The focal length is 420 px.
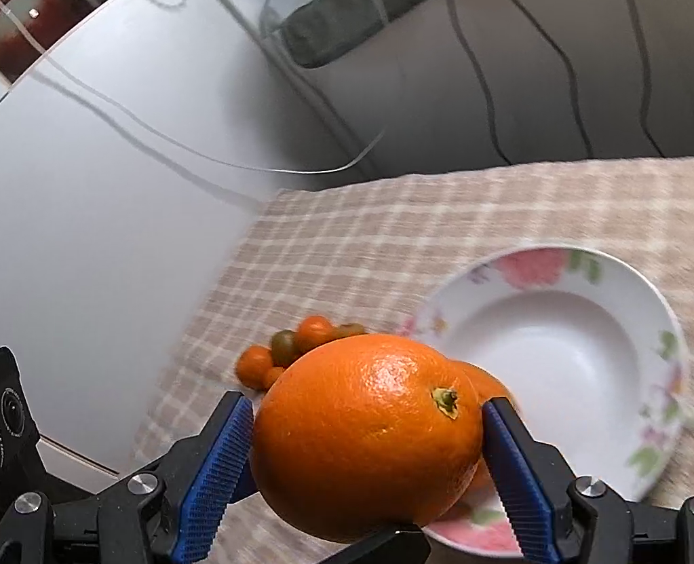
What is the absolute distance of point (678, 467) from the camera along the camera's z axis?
5.55 inches

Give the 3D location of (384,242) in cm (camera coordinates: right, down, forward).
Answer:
(3.5, -3.7, 39.0)

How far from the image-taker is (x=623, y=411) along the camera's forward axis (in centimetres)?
16.9

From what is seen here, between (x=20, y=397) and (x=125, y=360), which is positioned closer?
(x=20, y=397)

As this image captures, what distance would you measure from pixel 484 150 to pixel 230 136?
352 millimetres

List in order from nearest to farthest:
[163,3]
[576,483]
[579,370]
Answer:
[576,483] → [579,370] → [163,3]

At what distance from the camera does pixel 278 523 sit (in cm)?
26.1

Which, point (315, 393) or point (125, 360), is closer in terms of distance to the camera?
point (315, 393)

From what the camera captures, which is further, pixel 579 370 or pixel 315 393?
pixel 579 370

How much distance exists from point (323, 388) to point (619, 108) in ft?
1.439

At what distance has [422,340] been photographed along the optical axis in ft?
0.859

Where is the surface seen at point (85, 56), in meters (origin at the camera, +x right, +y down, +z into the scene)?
(-0.332, -0.286, 0.396)

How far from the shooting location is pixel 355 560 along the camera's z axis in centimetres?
8.3

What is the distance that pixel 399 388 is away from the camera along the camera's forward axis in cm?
9.7

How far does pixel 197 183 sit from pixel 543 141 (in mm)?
449

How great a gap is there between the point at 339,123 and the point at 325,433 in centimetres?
62.3

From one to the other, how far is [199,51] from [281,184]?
24.1cm

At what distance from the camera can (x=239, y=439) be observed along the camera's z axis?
0.341 feet

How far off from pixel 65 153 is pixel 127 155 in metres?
0.083

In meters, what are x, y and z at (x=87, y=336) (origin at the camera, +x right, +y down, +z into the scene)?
(-0.323, 0.065, 0.444)

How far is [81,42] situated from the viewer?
1.271ft

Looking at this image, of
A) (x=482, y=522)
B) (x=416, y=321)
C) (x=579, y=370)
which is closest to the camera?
(x=482, y=522)

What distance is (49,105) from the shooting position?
37.8cm
